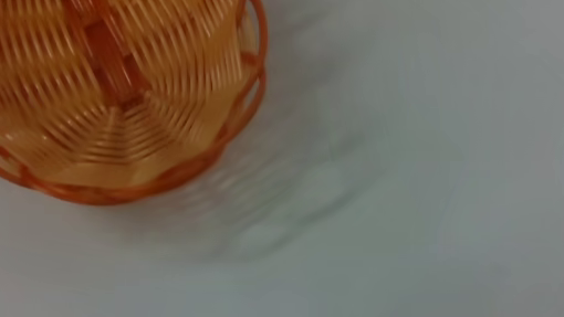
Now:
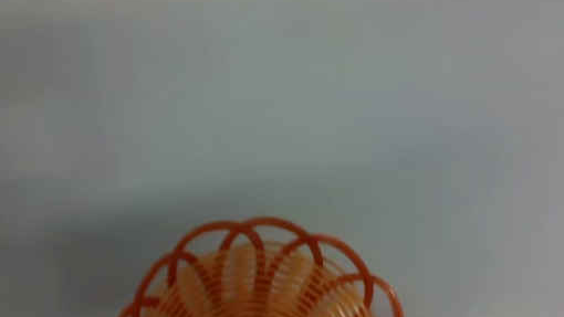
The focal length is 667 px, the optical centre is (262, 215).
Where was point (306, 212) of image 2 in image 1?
out of view
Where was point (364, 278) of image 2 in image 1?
out of view
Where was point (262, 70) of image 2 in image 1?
out of view
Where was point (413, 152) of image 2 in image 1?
out of view
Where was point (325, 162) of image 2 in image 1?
out of view
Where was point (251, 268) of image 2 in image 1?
out of view
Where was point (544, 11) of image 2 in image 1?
out of view
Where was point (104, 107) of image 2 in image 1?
out of view
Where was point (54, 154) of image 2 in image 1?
out of view
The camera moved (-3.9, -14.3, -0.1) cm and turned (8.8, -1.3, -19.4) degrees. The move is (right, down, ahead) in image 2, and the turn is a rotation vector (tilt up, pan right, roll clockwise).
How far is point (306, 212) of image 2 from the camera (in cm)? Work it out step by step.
In image 1: out of view, so can't triangulate
Depth by eye: about 34.3 cm
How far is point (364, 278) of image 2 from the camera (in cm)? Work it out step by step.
In image 1: out of view, so can't triangulate
Depth by eye: about 28.5 cm
